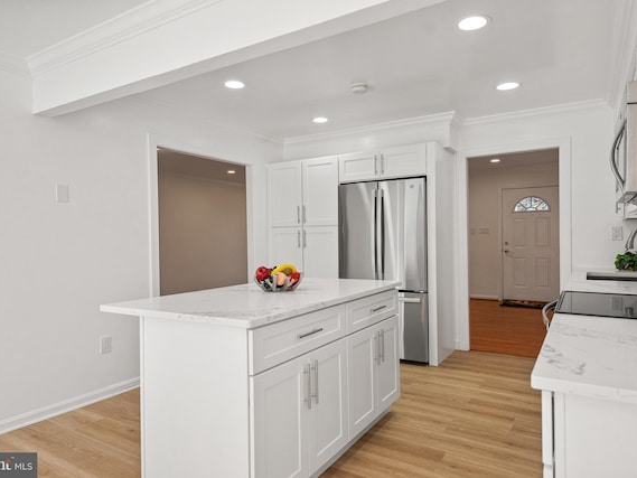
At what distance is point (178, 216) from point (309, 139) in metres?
3.49

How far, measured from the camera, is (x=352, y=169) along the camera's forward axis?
4.51 meters

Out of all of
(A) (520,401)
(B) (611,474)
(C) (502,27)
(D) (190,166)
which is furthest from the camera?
(D) (190,166)

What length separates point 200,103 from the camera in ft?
12.7

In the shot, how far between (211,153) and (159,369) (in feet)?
9.16

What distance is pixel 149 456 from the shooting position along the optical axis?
80.2 inches

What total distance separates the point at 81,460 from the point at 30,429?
0.69 m

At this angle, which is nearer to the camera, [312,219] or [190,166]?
[312,219]

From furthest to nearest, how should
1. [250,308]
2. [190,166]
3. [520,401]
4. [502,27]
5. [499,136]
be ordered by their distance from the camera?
[190,166], [499,136], [520,401], [502,27], [250,308]

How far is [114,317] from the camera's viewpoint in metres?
3.46

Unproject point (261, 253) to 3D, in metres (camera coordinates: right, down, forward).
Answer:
(-0.65, 0.16, 5.02)

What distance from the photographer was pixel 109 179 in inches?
135

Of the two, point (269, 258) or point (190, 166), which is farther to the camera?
point (190, 166)

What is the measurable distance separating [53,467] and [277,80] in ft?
9.22

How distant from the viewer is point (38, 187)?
9.79ft

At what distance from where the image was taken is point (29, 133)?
295cm

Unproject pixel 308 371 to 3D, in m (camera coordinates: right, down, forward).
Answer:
(-0.05, 0.61, 2.04)

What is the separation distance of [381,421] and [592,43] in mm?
2715

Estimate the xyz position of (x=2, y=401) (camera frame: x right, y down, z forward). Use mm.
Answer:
(-1993, 1025, 2792)

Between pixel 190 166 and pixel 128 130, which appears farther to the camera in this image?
pixel 190 166

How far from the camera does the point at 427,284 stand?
414 centimetres

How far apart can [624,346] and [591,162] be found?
3.33 meters

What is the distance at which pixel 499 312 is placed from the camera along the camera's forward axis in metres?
6.77
